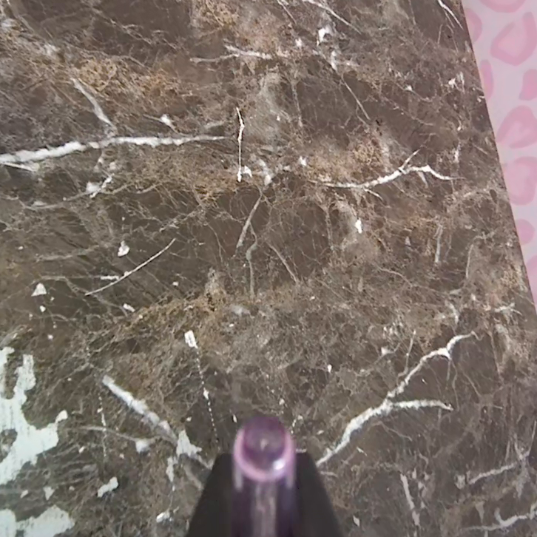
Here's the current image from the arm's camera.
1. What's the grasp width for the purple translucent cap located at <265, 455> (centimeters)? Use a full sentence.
Measured across, the purple translucent cap located at <265, 455> comes to 1.1 cm.
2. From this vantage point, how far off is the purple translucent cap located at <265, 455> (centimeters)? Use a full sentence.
As far as I can tell, the purple translucent cap located at <265, 455> is 8.6 cm from the camera.
